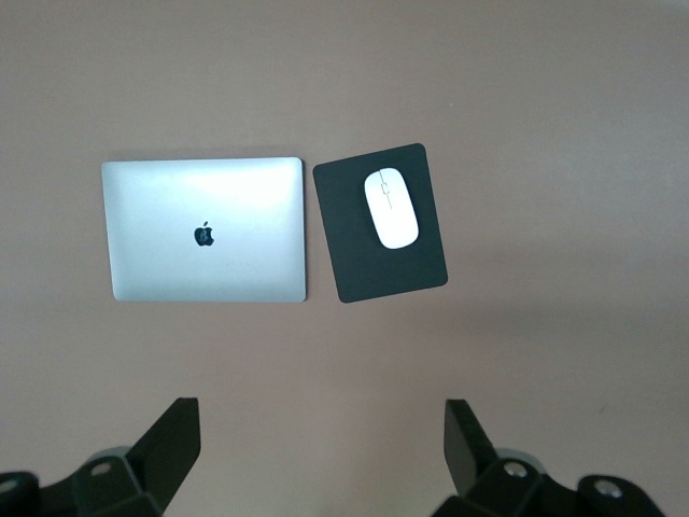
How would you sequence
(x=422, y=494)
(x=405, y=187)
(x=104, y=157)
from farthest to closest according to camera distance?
(x=422, y=494), (x=104, y=157), (x=405, y=187)

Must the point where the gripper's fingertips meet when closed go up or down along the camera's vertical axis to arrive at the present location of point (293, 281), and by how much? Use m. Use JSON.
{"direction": "up", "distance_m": 0.035}

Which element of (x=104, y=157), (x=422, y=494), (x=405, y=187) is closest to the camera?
(x=405, y=187)

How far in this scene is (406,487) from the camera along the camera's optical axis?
26.34 inches

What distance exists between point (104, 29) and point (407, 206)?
506 mm

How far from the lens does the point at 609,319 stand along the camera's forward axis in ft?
1.997

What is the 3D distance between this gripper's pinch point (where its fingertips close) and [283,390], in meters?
0.522

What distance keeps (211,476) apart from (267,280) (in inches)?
13.84

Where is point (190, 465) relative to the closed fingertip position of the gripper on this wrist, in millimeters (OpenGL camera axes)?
(-44, -7, 22)

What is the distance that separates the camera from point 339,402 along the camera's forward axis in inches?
25.82

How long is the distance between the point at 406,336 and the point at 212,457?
0.379 metres

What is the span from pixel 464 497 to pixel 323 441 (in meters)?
0.626

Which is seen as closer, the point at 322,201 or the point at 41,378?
the point at 322,201

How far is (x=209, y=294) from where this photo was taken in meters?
0.640

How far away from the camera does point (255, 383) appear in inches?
26.01

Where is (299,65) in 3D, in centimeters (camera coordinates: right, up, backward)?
(-6.8, 28.0, -58.7)

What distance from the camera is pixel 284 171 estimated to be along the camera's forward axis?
1.967ft

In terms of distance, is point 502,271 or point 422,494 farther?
point 422,494

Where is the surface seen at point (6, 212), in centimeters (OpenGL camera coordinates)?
(-53.4, 7.9, -64.8)

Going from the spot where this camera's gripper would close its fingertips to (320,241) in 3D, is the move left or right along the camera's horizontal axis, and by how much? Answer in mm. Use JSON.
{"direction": "left", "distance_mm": 31}

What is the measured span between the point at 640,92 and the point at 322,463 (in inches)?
28.26

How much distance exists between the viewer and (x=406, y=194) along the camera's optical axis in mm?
582

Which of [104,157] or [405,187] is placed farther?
[104,157]

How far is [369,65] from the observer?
581mm

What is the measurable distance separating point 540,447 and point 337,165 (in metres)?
0.533

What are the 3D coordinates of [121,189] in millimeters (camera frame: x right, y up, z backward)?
(-341, 112, -624)

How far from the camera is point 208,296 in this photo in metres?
0.640
